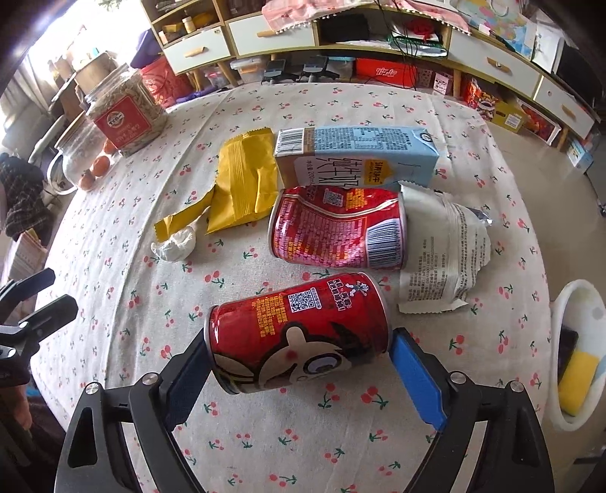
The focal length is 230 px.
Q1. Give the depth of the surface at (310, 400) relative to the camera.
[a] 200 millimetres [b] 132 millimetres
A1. b

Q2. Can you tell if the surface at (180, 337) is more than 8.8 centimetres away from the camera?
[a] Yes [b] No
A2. a

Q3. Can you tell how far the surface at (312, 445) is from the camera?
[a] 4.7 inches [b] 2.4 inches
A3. a

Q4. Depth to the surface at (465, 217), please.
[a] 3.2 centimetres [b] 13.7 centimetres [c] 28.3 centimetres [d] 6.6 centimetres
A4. b

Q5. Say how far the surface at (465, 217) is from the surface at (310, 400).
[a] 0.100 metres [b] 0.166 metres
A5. b

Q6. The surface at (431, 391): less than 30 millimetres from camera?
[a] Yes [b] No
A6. b

